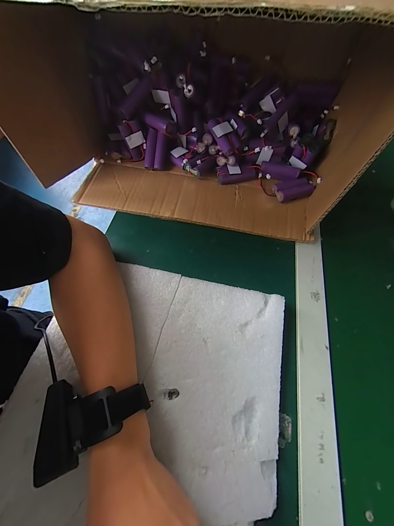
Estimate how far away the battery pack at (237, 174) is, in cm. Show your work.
Edges: (216, 175), (257, 173)
Actual span ~ 7.4 cm
Apparent span = sqrt((257 - 216)**2 + (175 - 173)**2) = 41 px
Focal length ~ 210 px
Distance = focal length * actual span / apparent span = 210 * 7.4 / 41 = 37.9 cm
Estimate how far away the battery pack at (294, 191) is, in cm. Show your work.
Edges: (274, 193), (315, 185)
Actual span ~ 7.4 cm
Apparent span = sqrt((315 - 274)**2 + (193 - 185)**2) = 42 px
Distance = focal length * actual span / apparent span = 210 * 7.4 / 42 = 37.0 cm
